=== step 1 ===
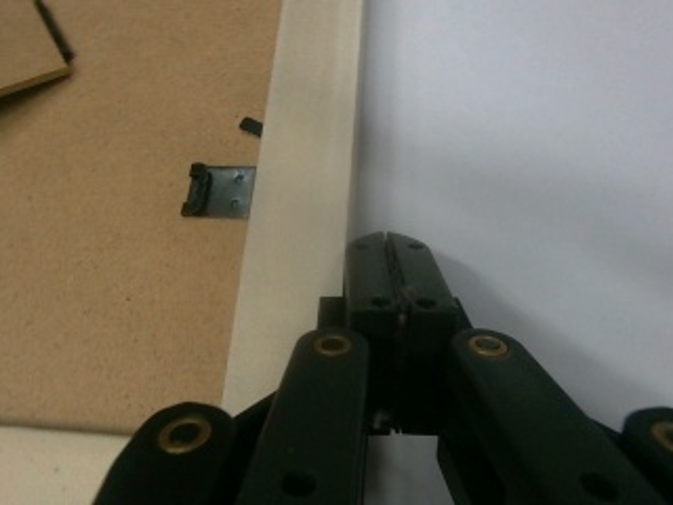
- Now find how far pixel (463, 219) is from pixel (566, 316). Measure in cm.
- 3.6 cm.
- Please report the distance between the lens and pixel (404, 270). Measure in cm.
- 8.8 cm.
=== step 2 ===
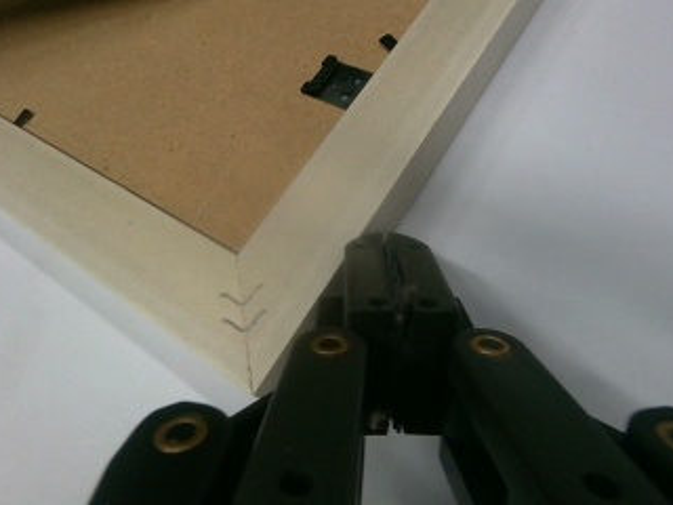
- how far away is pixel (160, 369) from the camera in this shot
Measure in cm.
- 10.4 cm.
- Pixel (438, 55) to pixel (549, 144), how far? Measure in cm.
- 3.9 cm.
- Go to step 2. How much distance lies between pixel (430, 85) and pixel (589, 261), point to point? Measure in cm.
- 6.0 cm.
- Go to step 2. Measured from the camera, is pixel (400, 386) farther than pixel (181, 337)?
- No.
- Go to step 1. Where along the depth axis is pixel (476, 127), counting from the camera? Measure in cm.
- 13.5 cm.
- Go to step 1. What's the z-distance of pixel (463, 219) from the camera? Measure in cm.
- 12.6 cm.
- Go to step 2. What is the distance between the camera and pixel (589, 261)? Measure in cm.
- 10.9 cm.
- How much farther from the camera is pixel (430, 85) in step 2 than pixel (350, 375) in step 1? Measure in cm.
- 5.6 cm.
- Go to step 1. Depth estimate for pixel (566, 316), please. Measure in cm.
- 11.3 cm.
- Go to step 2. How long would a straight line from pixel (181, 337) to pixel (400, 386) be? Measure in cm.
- 5.3 cm.
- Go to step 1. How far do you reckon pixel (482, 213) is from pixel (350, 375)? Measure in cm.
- 7.7 cm.
